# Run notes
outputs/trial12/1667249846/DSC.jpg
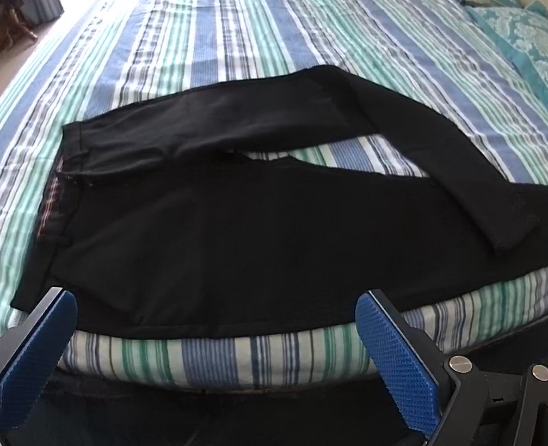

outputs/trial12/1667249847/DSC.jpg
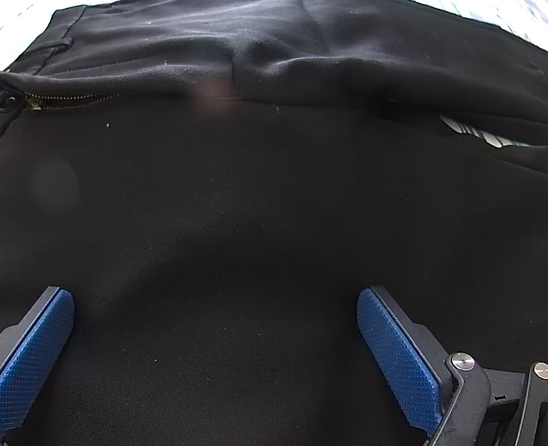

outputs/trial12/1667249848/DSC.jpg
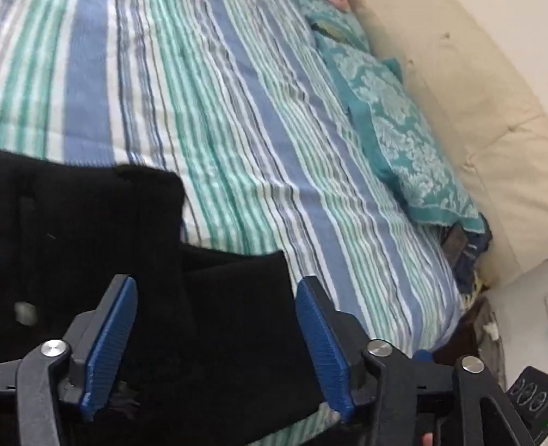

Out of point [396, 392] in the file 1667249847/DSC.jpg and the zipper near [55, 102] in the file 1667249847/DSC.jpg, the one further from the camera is the zipper near [55, 102] in the file 1667249847/DSC.jpg.
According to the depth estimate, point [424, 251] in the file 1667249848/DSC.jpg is 757 millimeters from the camera.
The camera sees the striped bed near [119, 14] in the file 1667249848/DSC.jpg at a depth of 403 millimeters.
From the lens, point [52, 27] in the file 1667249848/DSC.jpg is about 299 millimeters away.
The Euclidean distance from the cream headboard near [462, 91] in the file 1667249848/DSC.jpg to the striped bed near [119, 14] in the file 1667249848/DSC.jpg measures 1107 millimeters.
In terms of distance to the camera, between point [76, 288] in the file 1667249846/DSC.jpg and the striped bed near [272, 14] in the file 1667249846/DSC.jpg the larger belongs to the striped bed near [272, 14] in the file 1667249846/DSC.jpg.
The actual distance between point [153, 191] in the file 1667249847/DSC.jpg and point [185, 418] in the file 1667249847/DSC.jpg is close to 77 millimeters.
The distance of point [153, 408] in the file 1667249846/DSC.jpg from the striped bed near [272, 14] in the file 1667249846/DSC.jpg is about 900 millimeters.
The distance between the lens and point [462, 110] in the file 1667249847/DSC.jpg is 154 millimeters.
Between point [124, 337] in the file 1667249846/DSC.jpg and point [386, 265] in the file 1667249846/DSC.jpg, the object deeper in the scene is point [386, 265] in the file 1667249846/DSC.jpg.
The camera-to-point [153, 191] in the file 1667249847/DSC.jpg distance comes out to 113 millimeters.
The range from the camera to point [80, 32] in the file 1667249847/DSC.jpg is 185 millimeters.
